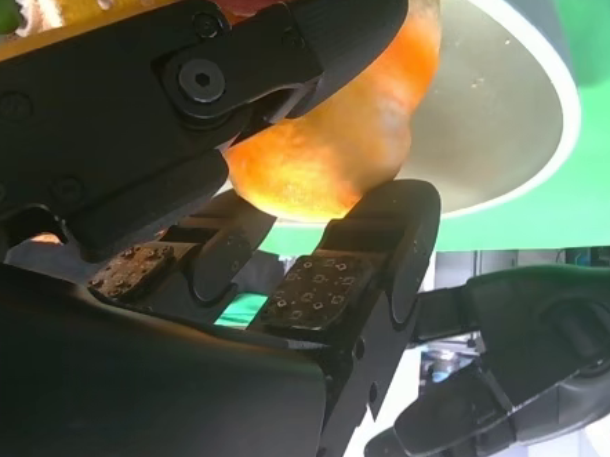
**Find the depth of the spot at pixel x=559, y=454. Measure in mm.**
4327 mm

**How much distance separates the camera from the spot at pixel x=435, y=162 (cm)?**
21.3 cm

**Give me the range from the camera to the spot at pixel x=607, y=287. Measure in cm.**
20.6 cm

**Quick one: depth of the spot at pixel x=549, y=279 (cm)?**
21.8 cm

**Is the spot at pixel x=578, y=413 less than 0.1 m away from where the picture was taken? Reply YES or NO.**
NO

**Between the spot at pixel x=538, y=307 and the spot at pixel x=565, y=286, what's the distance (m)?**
0.015 m

